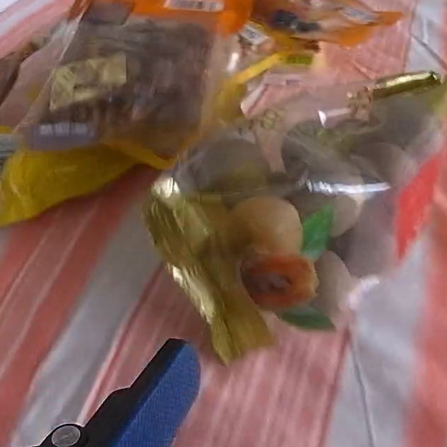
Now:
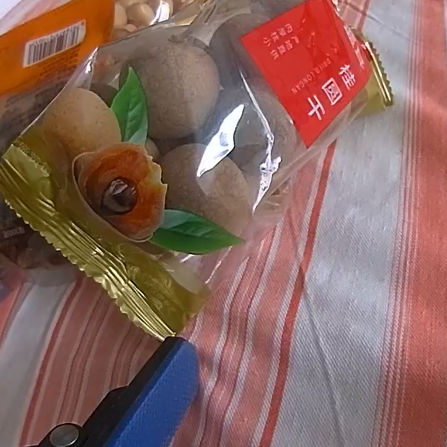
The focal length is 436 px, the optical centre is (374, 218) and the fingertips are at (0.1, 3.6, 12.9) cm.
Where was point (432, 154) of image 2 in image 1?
[446, 248]
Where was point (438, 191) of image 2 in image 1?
out of view
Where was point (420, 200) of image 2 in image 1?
[436, 284]
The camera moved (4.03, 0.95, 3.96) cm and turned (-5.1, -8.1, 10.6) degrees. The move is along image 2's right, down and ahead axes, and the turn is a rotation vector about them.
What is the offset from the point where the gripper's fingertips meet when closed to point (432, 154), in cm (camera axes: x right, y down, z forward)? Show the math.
Same point in image 1: (446, 248)
Lens distortion: small
Corrected for the turn = (446, 248) rotated by (5.1, 8.1, -10.6) degrees = (512, 190)
Shift in x = 512 − 432 = 80 px
Pixels from centre = 512 − 374 = 138 px
Depth = (focal length × move right − pixels from centre × move ahead) ÷ shift = (436 × 4.03 − 138 × 3.96) ÷ 80 = (1757.08 − 546.48) ÷ 80 = 1210.6 ÷ 80 = 15.1 cm
Right of the camera = (x − centre x) × depth ÷ focal length = (432 − 374) × 15.1 ÷ 436 = 2.0 cm
Down from the camera = (y − centre y) × depth ÷ focal length = (154 − 218) × 15.1 ÷ 436 = -2.2 cm
Offset = (right, down, depth) − fingertips = (2.0, -2.2, 15.1) − (0.1, 3.6, 12.9) = (1.9, -5.8, 2.2) cm
Between the fingers? no
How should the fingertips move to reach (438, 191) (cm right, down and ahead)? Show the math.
Same point in image 1: out of view, so can't triangulate
Depth by eye ≈ 14.2 cm
Right of the camera = (x − centre x) × depth ÷ focal length = (438 − 374) × 14.2 ÷ 436 = 2.1 cm
Down from the camera = (y − centre y) × depth ÷ focal length = (191 − 218) × 14.2 ÷ 436 = -0.9 cm
Offset = (right, down, depth) − fingertips = (2.1, -0.9, 14.2) − (0.1, 3.6, 12.9) = (2.0, -4.5, 1.3) cm
Between the fingers? no
